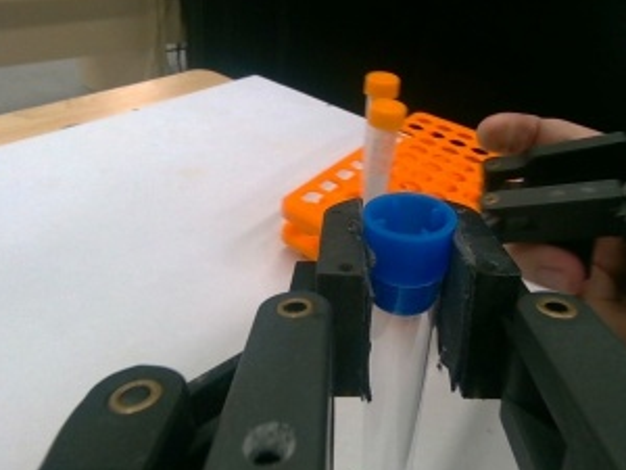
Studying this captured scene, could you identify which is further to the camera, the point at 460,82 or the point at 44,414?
the point at 460,82

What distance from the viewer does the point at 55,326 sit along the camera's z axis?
26.7 centimetres

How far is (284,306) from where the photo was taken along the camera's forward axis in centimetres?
7.5

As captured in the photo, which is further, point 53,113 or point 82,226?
point 53,113

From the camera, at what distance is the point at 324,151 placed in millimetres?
475

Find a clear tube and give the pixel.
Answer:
(410, 255)

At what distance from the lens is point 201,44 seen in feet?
4.66

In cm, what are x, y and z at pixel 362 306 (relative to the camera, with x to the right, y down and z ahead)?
(0.9, 1.2, 8.0)

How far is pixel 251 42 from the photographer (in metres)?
1.41

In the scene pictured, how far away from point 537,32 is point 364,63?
449 millimetres

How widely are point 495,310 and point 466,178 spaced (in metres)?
0.31

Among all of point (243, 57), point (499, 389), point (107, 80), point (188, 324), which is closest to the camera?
point (499, 389)

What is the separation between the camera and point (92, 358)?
0.833ft

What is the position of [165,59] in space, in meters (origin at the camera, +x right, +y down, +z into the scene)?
(-0.570, -0.685, 1.810)

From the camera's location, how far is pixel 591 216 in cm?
14.7

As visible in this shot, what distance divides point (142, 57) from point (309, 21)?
0.82 metres

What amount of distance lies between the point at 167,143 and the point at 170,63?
5.092ft

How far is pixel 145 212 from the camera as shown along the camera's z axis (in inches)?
14.23
